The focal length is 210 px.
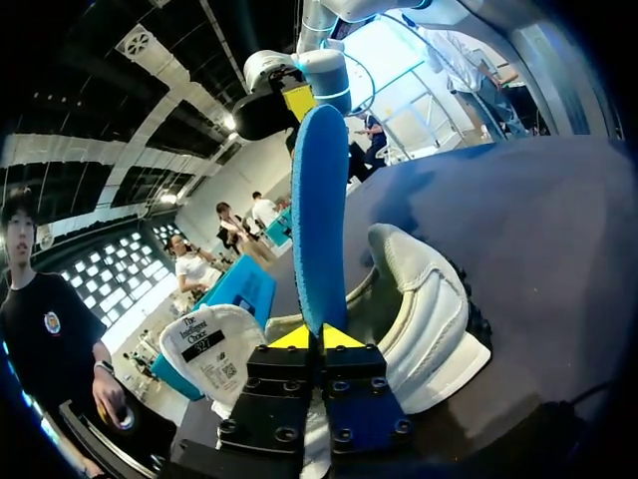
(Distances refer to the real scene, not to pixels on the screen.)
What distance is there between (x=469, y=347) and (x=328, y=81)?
1.505ft

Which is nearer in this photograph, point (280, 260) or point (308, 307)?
point (308, 307)

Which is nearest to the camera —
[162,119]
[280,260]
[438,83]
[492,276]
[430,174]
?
[492,276]

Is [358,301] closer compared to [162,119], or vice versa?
[358,301]

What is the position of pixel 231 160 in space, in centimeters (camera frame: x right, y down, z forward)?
(-313.0, -307.0, 682.4)

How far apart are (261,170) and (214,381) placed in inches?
295.33

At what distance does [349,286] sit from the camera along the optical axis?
33.5cm

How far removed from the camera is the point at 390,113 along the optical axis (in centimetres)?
282.6

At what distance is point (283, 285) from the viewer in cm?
59.4

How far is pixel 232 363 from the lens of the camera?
13.0cm

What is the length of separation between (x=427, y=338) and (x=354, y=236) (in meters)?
0.415

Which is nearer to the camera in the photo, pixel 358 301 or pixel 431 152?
pixel 358 301

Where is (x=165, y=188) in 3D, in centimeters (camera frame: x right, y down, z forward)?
(-600.7, -222.6, 657.2)

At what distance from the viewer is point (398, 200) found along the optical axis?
1.535ft

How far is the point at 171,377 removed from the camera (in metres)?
0.333

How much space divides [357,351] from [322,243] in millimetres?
60

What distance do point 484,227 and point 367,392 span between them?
0.785 ft

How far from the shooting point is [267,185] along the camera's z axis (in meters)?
6.879

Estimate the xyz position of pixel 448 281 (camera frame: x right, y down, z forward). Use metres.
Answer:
(0.075, 0.022, 0.103)

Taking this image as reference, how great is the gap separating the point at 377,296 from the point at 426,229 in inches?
8.17

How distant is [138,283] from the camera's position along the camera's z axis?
214.55 inches

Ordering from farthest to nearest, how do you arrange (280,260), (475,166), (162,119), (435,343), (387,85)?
(162,119)
(387,85)
(280,260)
(475,166)
(435,343)

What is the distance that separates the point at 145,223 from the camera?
6572 mm
